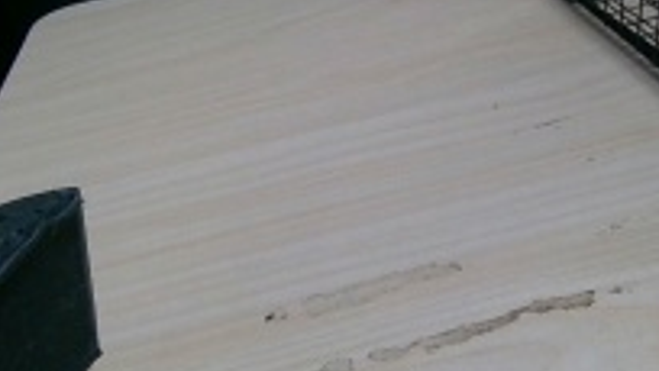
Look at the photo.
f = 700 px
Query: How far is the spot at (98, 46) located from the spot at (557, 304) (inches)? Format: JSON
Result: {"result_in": 12.1}
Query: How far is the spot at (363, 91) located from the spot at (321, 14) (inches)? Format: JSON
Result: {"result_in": 3.7}
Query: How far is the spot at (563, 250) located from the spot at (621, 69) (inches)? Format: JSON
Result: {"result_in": 4.4}
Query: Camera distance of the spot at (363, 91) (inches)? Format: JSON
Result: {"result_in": 11.7}
